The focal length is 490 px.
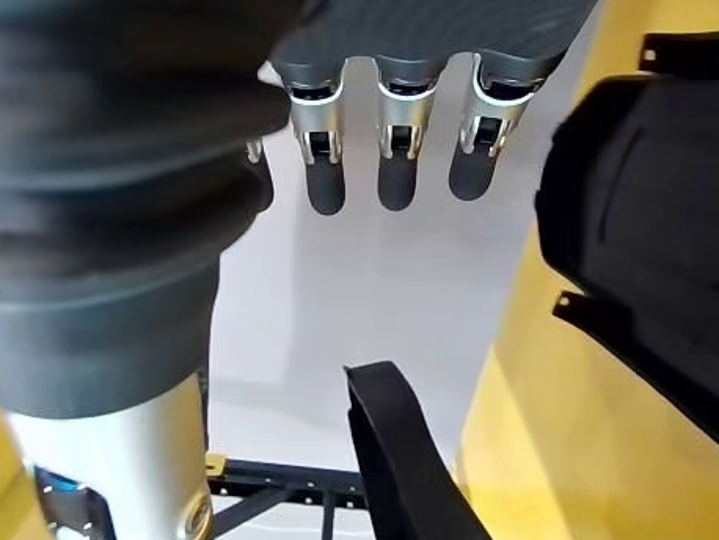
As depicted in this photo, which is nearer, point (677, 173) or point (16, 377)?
point (16, 377)

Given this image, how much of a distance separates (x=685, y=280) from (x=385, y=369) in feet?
0.39

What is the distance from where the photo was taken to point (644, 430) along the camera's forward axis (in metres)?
0.21

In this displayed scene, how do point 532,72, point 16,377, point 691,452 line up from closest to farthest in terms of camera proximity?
point 16,377 → point 532,72 → point 691,452

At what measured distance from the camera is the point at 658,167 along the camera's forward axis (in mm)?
203

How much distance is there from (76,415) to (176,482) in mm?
24

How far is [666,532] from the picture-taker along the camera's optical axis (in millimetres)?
193

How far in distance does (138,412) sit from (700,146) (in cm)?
20.3

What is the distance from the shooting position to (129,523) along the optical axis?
0.09 metres

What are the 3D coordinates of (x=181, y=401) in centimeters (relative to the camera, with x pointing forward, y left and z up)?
(8.4, 3.0, -2.2)

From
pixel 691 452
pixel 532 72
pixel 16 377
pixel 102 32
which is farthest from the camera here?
pixel 691 452

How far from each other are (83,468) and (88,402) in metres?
0.02

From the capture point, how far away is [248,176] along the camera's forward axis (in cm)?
7.4

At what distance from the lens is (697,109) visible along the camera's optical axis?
18.5cm

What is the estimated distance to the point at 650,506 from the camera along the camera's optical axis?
0.20 meters

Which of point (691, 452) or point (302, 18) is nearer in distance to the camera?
point (302, 18)

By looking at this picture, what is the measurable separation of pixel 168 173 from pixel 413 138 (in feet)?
0.39

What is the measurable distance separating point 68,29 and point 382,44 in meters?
0.06

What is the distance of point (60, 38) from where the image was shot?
0.05 meters

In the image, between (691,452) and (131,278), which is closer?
(131,278)

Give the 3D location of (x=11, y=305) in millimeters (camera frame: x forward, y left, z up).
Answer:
(61, 42, -4)

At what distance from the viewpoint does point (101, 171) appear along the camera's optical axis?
0.05 meters

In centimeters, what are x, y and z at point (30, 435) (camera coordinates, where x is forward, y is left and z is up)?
(8.0, 5.2, -2.6)
